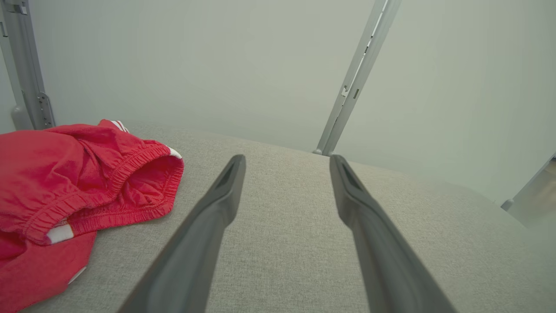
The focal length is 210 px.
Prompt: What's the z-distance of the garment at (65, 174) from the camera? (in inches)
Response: The garment at (65, 174) sits about 7.7 inches away.

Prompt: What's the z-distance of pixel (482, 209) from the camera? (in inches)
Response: Pixel (482, 209) sits about 20.1 inches away.

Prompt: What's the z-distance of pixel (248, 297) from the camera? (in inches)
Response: Pixel (248, 297) sits about 8.2 inches away.

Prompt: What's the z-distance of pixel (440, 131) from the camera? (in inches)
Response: Pixel (440, 131) sits about 32.6 inches away.

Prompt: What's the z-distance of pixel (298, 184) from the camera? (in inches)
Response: Pixel (298, 184) sits about 14.9 inches away.

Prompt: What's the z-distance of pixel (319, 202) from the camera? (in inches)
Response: Pixel (319, 202) sits about 13.8 inches away.

